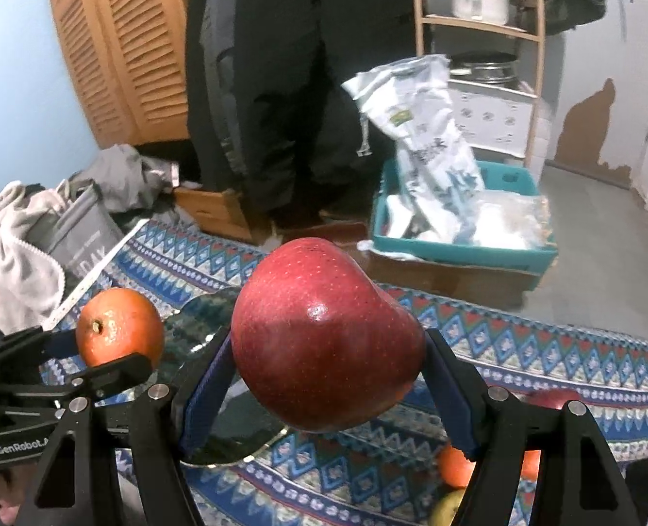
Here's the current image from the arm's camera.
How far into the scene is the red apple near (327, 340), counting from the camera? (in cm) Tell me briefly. The z-distance from the camera to the red apple near (327, 340) is 8.0 centimeters.
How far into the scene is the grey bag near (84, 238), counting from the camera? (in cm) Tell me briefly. The z-distance from the camera to the grey bag near (84, 238) is 56.2 centimeters.
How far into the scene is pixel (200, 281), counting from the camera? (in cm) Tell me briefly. The z-distance from the camera to pixel (200, 281) is 47.5 centimeters.
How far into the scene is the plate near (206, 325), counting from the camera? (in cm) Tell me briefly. The z-distance from the camera to the plate near (206, 325) is 41.8 centimeters.
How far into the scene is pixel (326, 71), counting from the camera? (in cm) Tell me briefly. The z-distance from the camera to pixel (326, 71) is 48.8 centimeters.
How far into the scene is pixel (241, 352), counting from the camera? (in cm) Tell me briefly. The z-distance from the camera to pixel (241, 352) is 9.1 centimeters.
